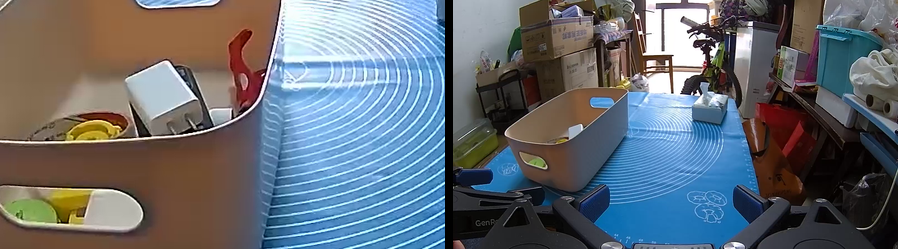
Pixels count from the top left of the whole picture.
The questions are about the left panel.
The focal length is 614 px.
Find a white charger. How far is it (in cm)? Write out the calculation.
Pixel: (162, 101)
Endpoints: (138, 115), (189, 89)
Size in the image = √((189 - 138)² + (115 - 89)²) = 57 px
True size ≈ 3.6 cm
Distance = focal length · true size / size in the image = 614 · 3.6 / 57 = 38.8 cm
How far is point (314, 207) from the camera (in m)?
0.387
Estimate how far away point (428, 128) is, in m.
0.450
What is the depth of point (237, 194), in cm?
28.9
